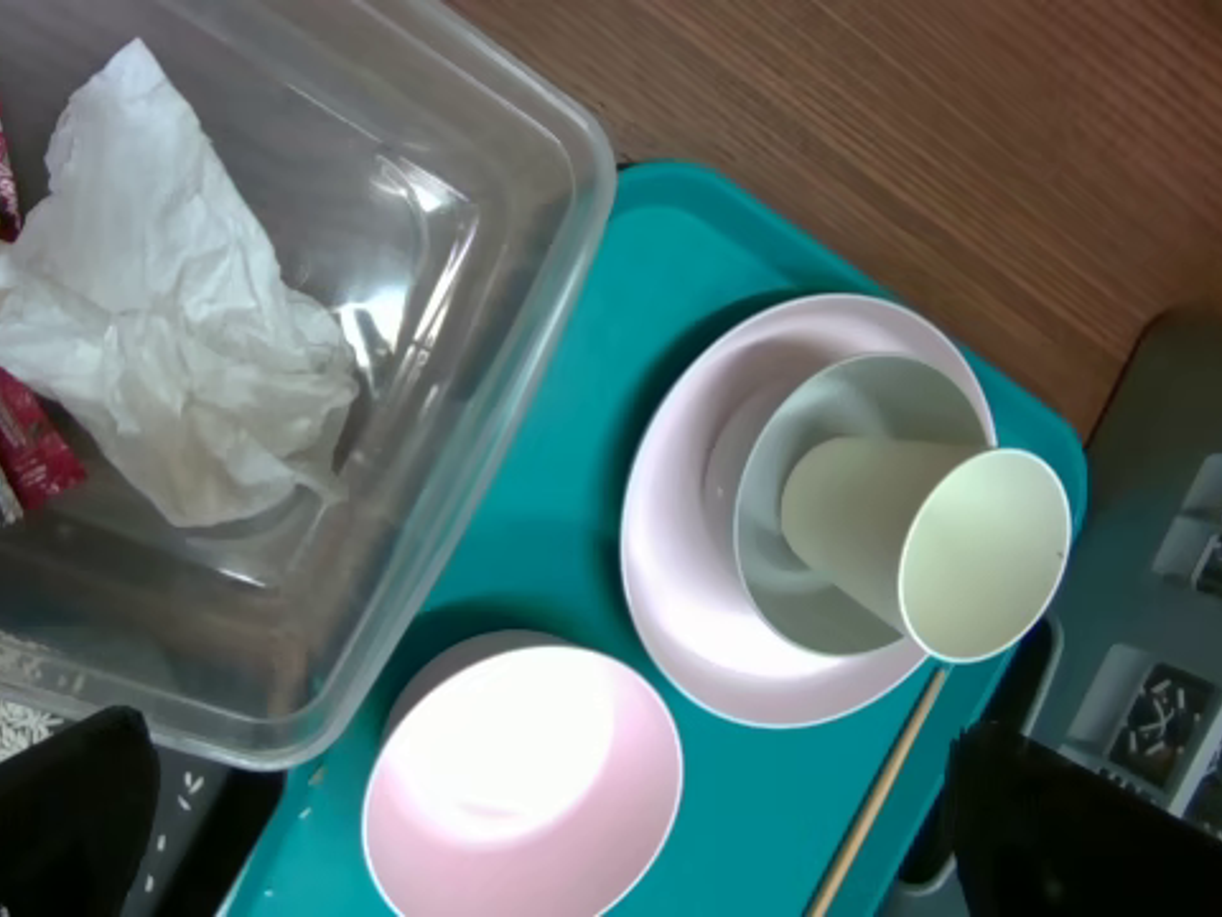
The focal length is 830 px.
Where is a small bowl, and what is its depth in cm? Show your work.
Location: (528, 773)
Endpoints: (372, 774), (681, 774)
Apparent size = 681 - 372 = 309 px
Physical size ≈ 11.6 cm
Depth = focal length × physical size / apparent size = 830 × 11.6 / 309 = 31.2 cm
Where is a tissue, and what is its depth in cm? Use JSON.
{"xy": [136, 309], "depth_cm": 24.0}
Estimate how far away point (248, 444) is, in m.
0.255
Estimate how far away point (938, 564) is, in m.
0.285
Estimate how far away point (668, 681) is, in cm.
36.2
